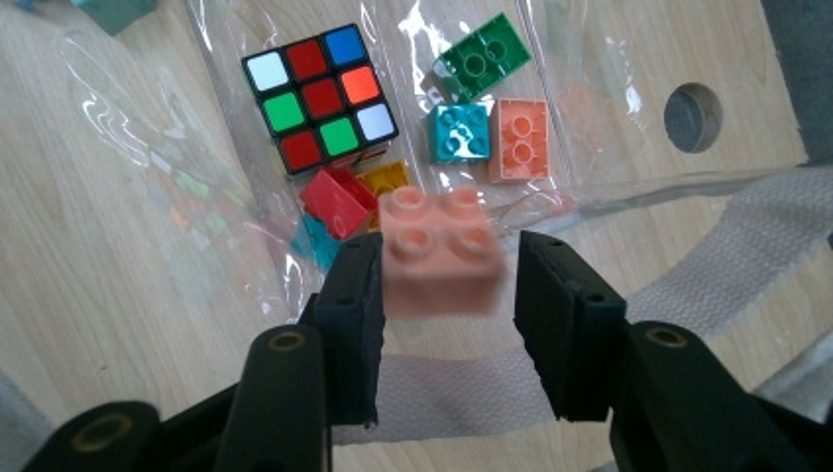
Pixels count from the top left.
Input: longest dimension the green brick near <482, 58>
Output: 5.0 cm
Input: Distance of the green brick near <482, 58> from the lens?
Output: 24.6 cm
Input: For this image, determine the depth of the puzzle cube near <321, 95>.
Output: 19.5 cm
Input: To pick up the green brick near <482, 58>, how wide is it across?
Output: 3.2 cm
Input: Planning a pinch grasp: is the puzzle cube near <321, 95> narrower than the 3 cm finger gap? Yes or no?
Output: No
